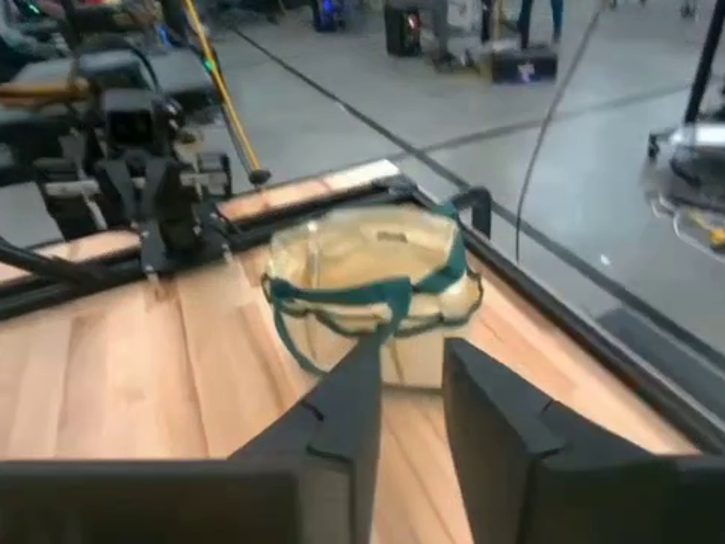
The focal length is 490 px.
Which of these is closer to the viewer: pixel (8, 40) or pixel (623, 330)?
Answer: pixel (623, 330)
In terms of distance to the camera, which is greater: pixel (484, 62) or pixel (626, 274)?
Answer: pixel (484, 62)
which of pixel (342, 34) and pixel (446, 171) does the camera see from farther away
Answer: pixel (342, 34)
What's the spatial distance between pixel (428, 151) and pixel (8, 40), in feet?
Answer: 9.9
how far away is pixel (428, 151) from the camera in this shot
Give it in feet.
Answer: 10.7
